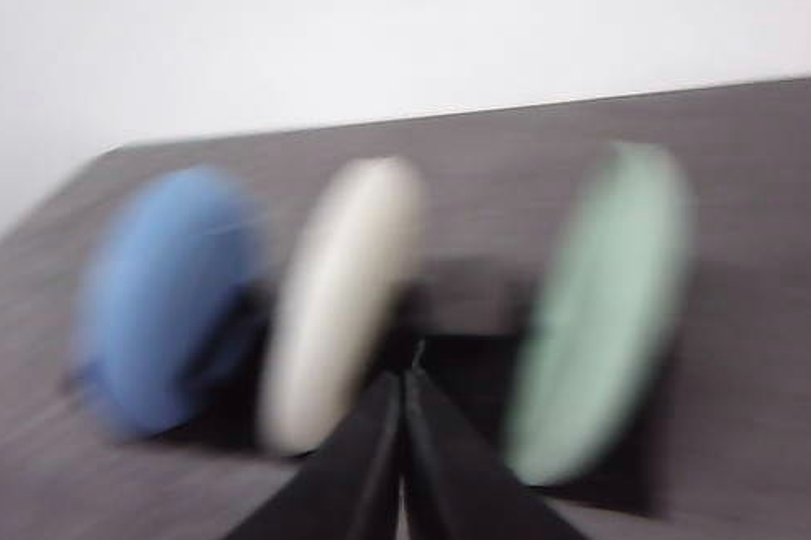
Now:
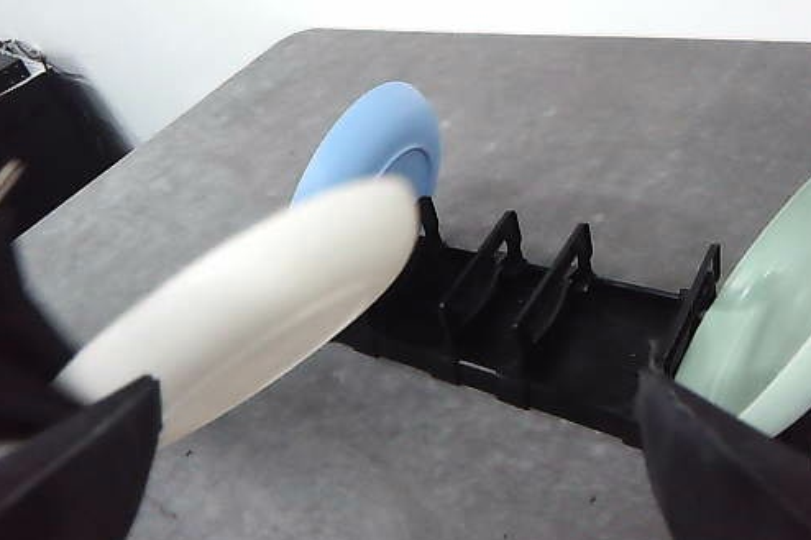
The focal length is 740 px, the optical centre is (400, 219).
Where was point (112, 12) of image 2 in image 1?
out of view
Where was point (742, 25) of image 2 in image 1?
[530, 91]
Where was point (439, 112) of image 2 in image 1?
[258, 205]
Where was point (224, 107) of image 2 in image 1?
[38, 231]
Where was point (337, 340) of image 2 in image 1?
[170, 453]
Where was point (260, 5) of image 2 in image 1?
[72, 125]
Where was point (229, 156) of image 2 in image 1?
[45, 281]
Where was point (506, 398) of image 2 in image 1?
hidden
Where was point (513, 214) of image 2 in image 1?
hidden
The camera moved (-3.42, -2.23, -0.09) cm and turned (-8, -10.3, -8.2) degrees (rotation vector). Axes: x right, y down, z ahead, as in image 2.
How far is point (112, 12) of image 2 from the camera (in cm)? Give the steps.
Same point in image 1: out of view, so can't triangulate
Depth by eye ≈ 143.9 cm
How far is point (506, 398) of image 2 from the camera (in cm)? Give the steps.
Same point in image 1: hidden, so can't triangulate
Depth by eye ≈ 50.4 cm
